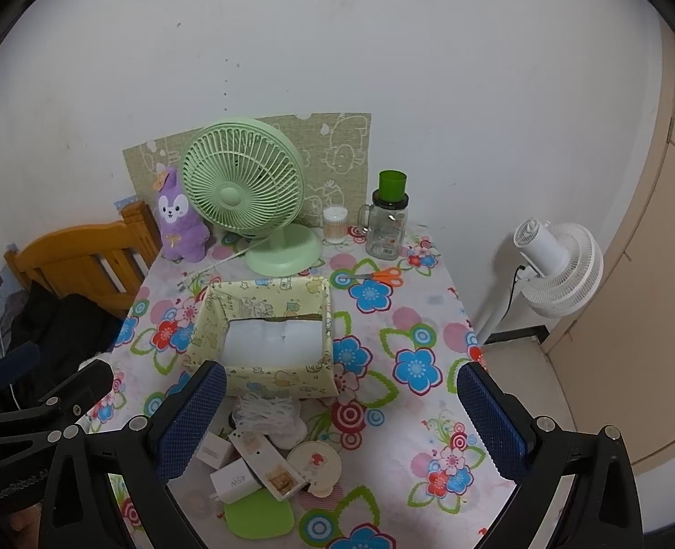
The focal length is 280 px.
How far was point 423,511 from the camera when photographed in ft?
0.822

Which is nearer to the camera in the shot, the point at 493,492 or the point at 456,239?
the point at 493,492

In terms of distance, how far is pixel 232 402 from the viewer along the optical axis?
373 millimetres

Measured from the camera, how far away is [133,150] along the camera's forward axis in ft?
1.617

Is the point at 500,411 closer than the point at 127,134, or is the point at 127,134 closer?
the point at 500,411

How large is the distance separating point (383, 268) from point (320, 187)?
24.0cm

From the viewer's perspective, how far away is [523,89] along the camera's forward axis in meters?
0.445

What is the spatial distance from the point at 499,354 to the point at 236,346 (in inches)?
50.77

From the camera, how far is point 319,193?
25.33 inches

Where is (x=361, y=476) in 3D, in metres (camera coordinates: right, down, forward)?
(0.031, 0.265, 0.295)

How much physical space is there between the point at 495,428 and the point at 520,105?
2.404ft

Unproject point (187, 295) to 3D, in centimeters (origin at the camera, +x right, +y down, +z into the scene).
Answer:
(-32.1, 4.3, 53.4)

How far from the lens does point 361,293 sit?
0.533 meters

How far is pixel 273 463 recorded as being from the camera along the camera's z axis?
0.936 feet

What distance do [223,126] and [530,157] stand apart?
2.404 feet

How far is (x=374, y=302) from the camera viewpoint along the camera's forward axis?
0.515 m

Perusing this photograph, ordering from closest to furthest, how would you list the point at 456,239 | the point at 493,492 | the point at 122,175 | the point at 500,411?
the point at 500,411 → the point at 493,492 → the point at 122,175 → the point at 456,239

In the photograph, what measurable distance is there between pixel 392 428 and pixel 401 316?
0.679 ft

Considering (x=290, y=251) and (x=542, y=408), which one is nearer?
(x=290, y=251)

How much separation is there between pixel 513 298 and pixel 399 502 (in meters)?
0.669

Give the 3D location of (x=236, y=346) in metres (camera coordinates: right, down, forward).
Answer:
(-0.171, 0.120, 0.437)

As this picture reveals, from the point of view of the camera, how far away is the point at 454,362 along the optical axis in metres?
0.418

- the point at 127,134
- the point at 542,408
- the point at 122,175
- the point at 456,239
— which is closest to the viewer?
the point at 127,134
